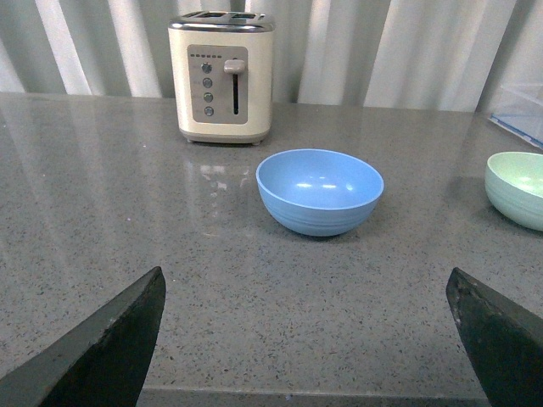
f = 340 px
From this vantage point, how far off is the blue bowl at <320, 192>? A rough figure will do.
about 43 cm
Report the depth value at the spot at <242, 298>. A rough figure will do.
about 29 cm
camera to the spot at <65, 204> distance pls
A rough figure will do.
about 40 cm
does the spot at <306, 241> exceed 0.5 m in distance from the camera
no
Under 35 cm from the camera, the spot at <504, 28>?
no
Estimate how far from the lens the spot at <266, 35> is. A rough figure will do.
about 47 cm
